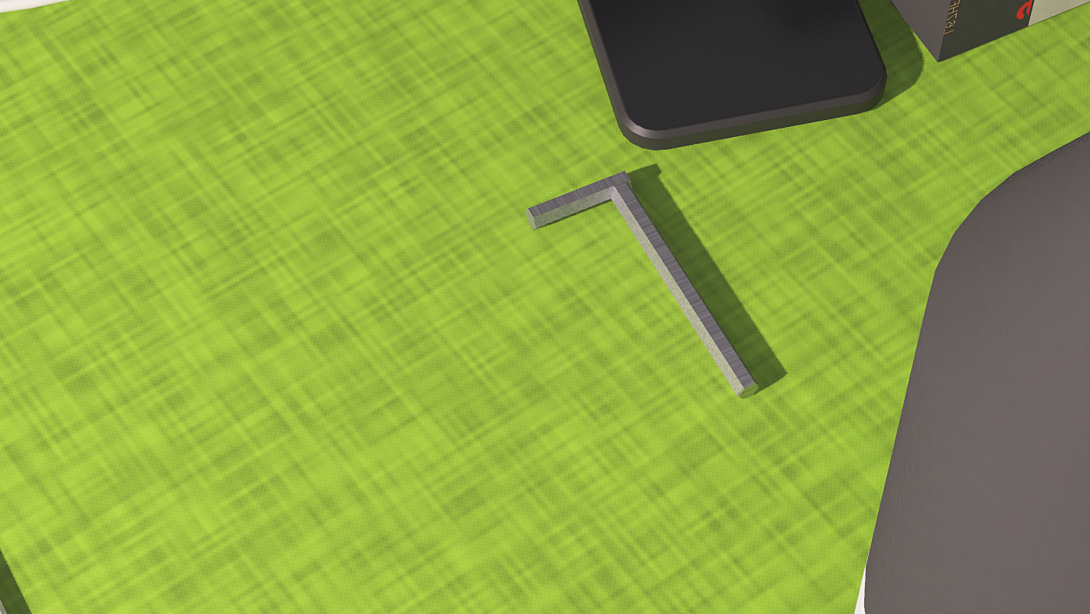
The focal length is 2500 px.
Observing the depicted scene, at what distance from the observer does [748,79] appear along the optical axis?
68.5 cm

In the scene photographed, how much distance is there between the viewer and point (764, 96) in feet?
2.23

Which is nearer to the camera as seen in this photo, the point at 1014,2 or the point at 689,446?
the point at 689,446

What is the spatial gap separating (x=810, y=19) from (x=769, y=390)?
0.392 ft

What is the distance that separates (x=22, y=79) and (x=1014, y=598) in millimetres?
411

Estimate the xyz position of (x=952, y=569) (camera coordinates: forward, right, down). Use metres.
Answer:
(0.370, 0.060, 0.039)

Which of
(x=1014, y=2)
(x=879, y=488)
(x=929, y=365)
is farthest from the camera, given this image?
(x=1014, y=2)

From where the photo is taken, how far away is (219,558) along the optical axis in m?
0.61

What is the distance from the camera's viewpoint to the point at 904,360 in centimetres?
64.2

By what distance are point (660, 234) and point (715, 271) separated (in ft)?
0.06

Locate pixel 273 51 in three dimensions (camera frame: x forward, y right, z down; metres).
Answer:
(0.700, -0.076, -0.072)

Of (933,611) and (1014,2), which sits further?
(1014,2)

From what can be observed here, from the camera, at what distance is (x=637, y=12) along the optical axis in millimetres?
698

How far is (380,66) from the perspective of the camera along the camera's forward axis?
0.70 meters

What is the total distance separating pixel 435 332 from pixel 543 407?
0.04 metres

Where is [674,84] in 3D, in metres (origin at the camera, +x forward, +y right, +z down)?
(0.683, 0.036, -0.061)

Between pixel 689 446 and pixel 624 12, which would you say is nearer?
pixel 689 446

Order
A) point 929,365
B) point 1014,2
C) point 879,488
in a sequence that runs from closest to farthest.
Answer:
point 929,365 < point 879,488 < point 1014,2

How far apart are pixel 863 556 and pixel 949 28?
0.16 m

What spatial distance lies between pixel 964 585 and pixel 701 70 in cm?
33.5

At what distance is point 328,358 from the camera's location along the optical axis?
0.64 meters

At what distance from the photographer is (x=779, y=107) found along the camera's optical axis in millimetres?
679

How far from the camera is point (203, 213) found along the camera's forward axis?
26.27 inches
